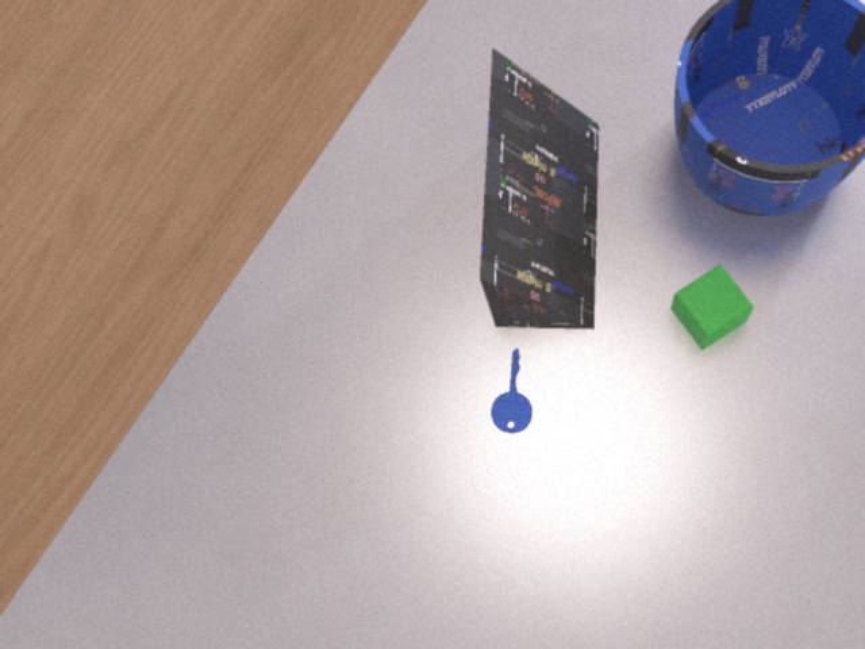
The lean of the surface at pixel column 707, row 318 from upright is 90°.
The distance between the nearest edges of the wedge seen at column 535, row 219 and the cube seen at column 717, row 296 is 49 mm.
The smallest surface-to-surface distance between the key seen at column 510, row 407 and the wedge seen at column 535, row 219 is 15 mm.
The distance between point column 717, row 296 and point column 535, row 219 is 121 mm.
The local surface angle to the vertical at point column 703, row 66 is 7°.
